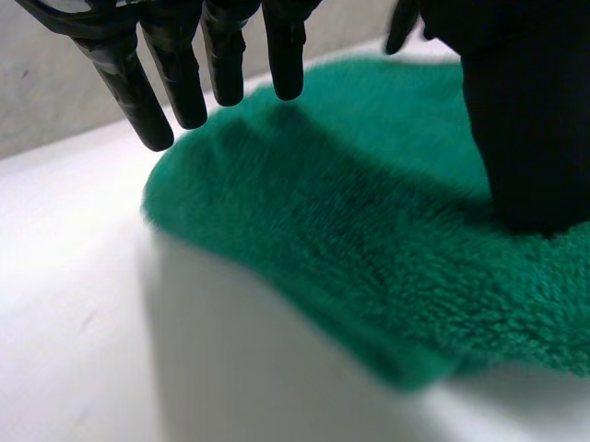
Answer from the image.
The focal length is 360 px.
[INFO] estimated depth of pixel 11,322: 28.1 cm.
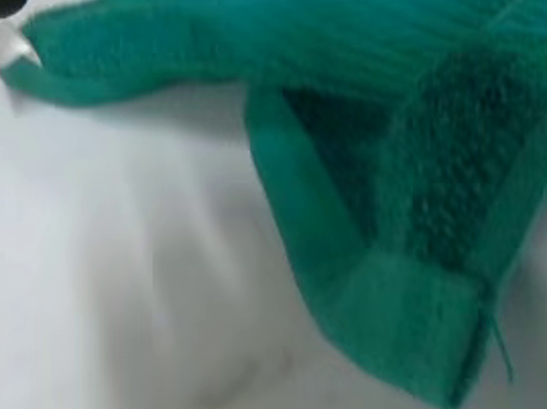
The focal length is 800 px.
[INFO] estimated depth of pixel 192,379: 21.8 cm.
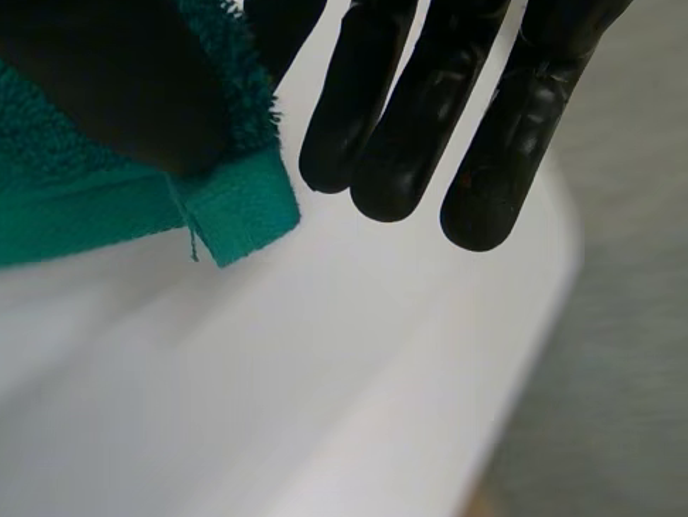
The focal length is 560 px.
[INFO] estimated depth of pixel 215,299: 29.0 cm.
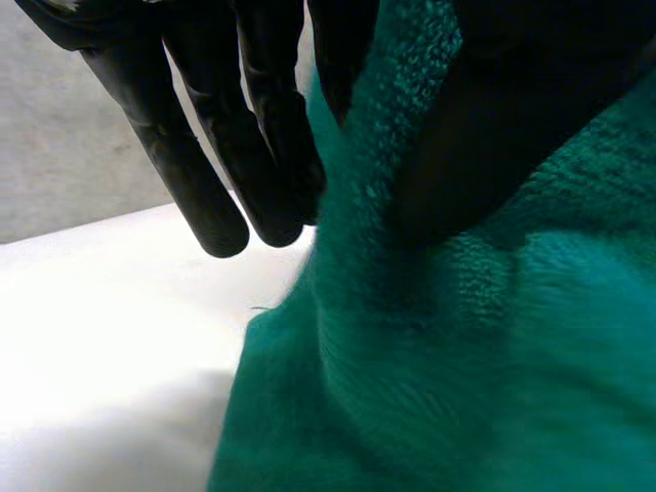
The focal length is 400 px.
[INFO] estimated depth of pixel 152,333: 32.1 cm.
